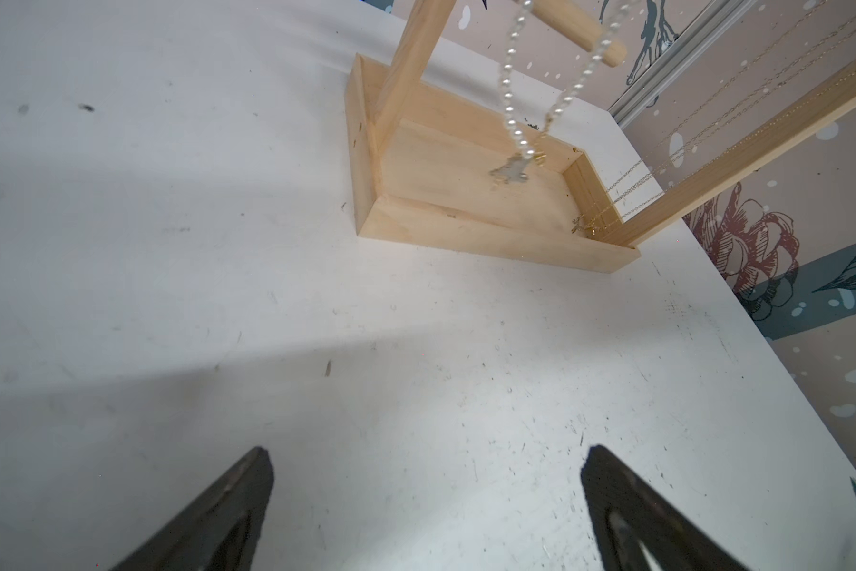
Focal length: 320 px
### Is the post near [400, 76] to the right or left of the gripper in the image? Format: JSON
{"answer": "left"}

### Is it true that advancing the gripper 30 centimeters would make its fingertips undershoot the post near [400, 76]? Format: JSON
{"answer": false}

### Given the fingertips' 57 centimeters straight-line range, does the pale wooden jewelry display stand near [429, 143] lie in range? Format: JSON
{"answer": true}

